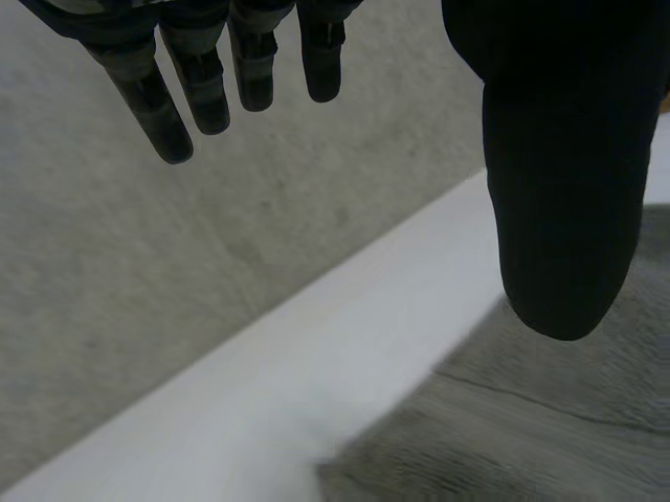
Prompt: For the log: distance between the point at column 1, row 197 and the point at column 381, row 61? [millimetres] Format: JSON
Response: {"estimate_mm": 626}

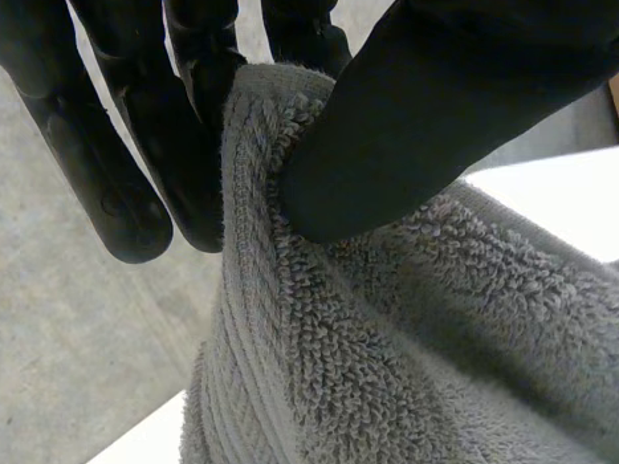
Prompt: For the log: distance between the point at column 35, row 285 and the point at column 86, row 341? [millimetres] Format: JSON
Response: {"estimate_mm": 93}

